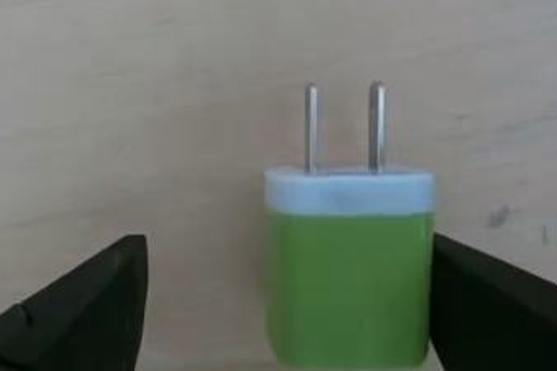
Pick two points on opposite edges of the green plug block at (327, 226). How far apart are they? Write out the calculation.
True span: about 2.9 cm
Endpoints: (271, 226), (433, 226)
Span in pixels = 433 - 271 = 162 px
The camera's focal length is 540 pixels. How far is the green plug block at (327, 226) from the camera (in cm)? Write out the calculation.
Depth = focal length * true span / span in pixels = 540 * 2.9 / 162 = 9.7 cm
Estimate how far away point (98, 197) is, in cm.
12.0
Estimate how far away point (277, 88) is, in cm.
12.0
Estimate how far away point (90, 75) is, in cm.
11.9
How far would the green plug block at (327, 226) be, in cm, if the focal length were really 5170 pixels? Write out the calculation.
Depth = focal length * true span / span in pixels = 5170 * 2.9 / 162 = 92.5 cm
